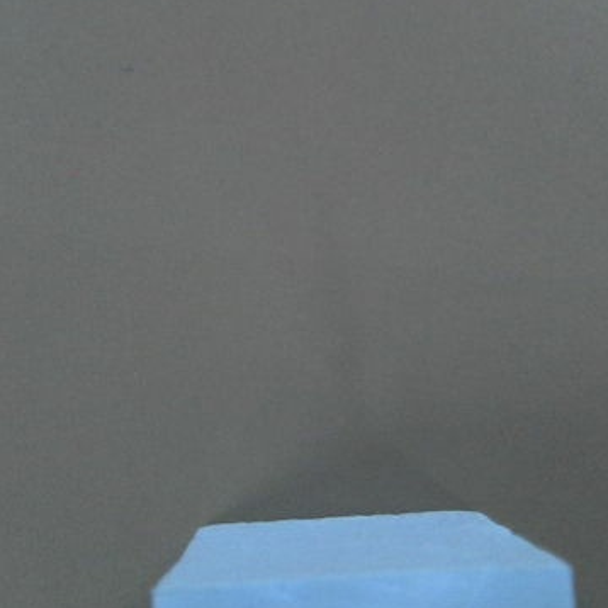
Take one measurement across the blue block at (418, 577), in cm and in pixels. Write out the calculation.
Actual size ≈ 6.1 cm
Edge pixels: (163, 577), (573, 577)
Size in pixels = 573 - 163 = 410 px
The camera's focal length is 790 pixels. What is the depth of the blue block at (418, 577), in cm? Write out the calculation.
Depth = focal length * actual size / size in pixels = 790 * 6.1 / 410 = 11.8 cm
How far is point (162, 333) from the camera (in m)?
0.182
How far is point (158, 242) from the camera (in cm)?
18.6
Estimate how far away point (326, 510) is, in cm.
17.5
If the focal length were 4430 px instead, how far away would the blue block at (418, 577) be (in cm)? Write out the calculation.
Depth = focal length * actual size / size in pixels = 4430 * 6.1 / 410 = 65.9 cm
